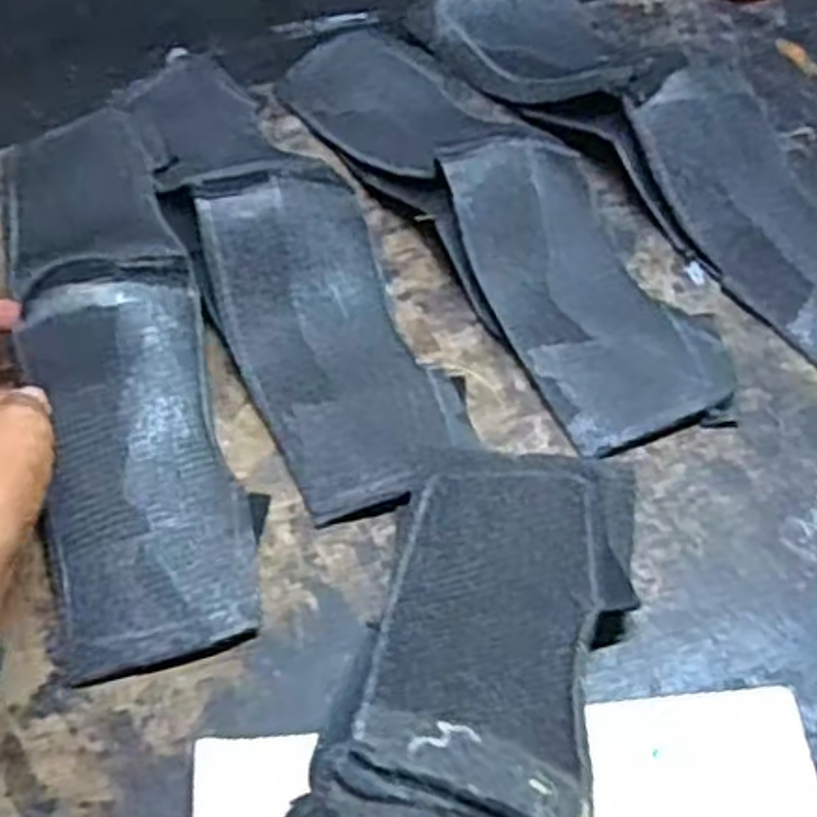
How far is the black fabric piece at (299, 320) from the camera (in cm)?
53.4
